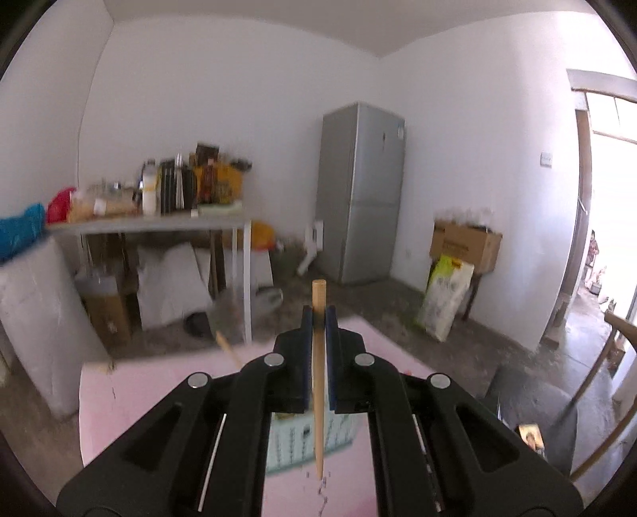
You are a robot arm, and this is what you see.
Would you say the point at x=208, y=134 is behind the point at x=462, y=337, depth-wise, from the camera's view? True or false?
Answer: true
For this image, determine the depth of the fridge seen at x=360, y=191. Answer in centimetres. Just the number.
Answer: 196
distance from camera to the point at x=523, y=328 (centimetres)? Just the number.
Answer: 123
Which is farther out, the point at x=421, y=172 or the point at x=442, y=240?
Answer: point at x=421, y=172
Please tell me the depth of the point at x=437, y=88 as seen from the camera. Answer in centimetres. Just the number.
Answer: 169
